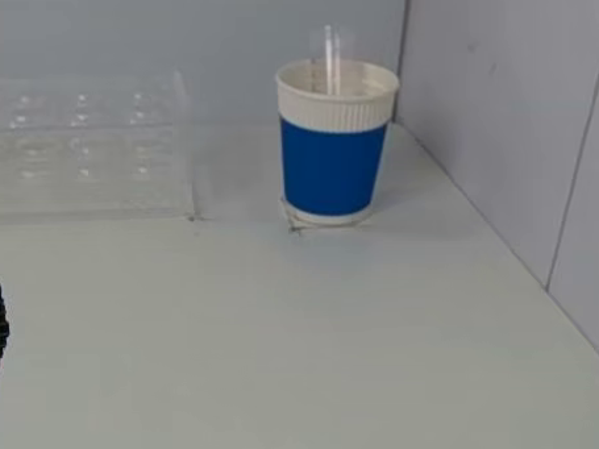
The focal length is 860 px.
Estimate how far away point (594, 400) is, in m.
0.41
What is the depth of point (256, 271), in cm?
50.9
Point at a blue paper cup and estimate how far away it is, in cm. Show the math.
Pixel: (329, 123)
Edges: (282, 143), (383, 143)
Size in the image = 383 - 282 = 101 px
Real size ~ 6.3 cm
Distance = focal length * real size / size in the image = 860 * 6.3 / 101 = 53.6 cm
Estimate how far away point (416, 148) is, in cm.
67.9
